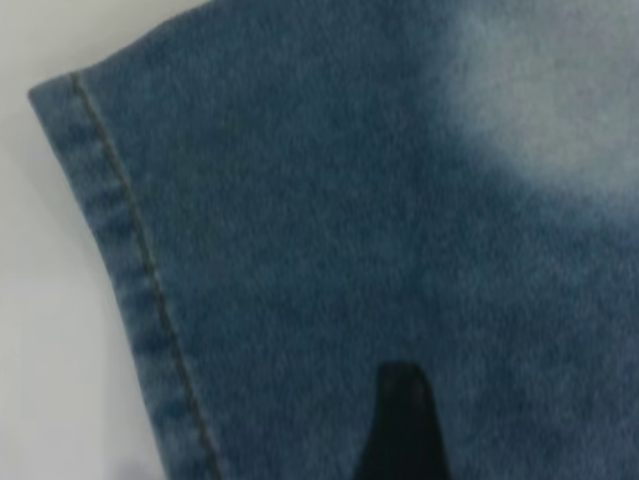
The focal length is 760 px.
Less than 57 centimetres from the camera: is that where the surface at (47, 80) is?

yes

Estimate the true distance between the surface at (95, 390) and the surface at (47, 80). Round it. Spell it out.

eleven centimetres

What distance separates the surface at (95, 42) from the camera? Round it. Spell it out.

twenty-seven centimetres

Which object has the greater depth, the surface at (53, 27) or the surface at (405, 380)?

the surface at (53, 27)

